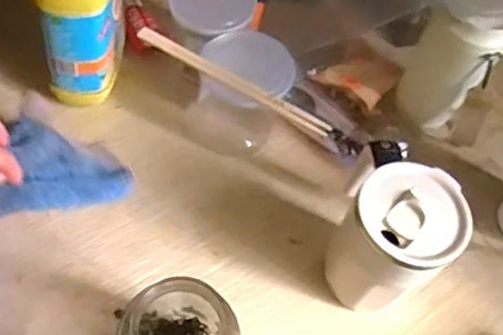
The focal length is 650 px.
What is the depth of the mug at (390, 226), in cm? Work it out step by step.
Edge pixels: (378, 141), (378, 310)
Physical span ≈ 14.3 cm
Span in the image = 310 - 141 = 169 px
Depth = focal length * physical span / span in the image = 650 * 14.3 / 169 = 55.0 cm
